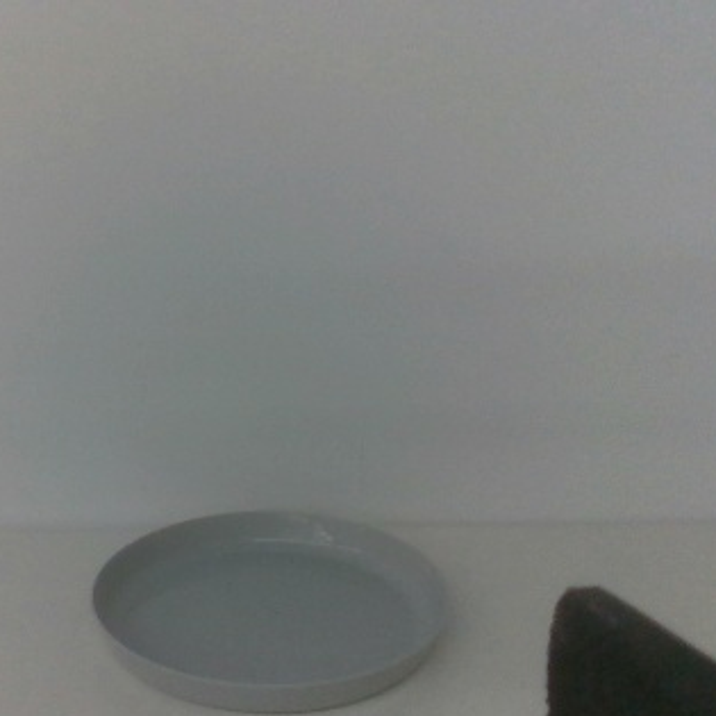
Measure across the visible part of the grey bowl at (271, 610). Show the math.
Physical size ≈ 18.1 cm
Edges: (96, 611), (442, 611)
Apparent size = 442 - 96 = 346 px
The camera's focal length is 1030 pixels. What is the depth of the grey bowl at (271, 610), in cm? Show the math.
Depth = focal length · physical size / apparent size = 1030 · 18.1 / 346 = 53.9 cm
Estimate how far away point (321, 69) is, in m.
0.572
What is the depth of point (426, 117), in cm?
58.0
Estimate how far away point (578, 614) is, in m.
0.109
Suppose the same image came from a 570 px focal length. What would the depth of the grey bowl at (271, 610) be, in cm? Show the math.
Depth = focal length · physical size / apparent size = 570 · 18.1 / 346 = 29.8 cm
